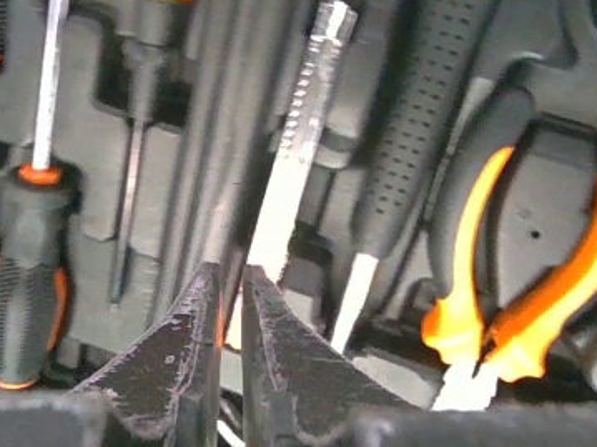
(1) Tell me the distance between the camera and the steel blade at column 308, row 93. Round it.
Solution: 0.20 m
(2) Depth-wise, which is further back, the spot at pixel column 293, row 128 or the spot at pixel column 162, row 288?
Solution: the spot at pixel column 162, row 288
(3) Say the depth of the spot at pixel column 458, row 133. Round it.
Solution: 0.20 m
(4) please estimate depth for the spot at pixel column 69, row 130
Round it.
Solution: 0.22 m
